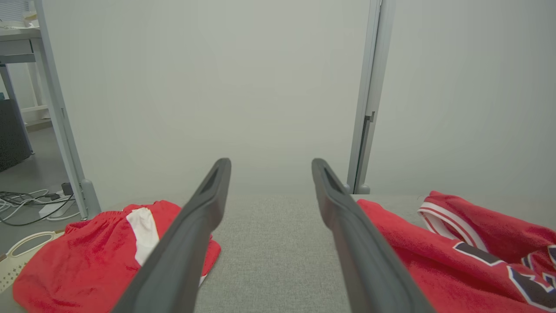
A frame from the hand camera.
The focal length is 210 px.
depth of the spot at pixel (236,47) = 61 centimetres
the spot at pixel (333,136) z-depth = 69 centimetres
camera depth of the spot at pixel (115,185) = 76 centimetres
